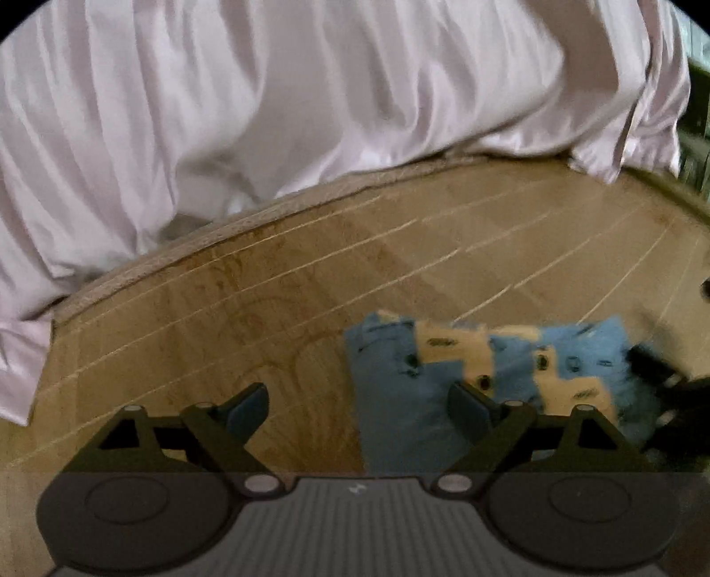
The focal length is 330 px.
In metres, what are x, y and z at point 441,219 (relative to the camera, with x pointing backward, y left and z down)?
(-0.326, -0.086, -0.091)

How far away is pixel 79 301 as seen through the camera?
272mm

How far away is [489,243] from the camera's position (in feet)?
0.96

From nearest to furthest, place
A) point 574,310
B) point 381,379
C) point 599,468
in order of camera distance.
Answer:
point 599,468 → point 381,379 → point 574,310

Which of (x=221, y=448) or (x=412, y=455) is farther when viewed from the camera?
(x=412, y=455)

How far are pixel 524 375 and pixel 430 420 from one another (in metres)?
0.05

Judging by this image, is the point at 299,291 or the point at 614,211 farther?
the point at 614,211

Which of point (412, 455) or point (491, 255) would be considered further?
point (491, 255)

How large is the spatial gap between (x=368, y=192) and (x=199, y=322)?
0.24 m

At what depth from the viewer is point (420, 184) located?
38.5 centimetres

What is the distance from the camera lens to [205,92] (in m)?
0.23

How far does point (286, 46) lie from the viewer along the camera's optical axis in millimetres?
249

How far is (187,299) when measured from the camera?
26.5cm

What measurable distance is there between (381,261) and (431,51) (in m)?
0.29

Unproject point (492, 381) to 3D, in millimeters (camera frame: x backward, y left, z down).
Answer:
(-149, -66, 36)

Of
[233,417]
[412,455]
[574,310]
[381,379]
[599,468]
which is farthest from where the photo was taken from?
[574,310]

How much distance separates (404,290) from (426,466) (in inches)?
5.96

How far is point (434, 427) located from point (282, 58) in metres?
0.34

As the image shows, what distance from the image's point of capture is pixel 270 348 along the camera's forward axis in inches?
8.75

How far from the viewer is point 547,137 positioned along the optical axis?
0.40 meters

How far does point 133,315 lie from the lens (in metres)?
0.26

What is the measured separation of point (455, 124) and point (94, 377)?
49.3cm

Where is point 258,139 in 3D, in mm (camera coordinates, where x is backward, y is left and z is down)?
(-305, 107, -179)
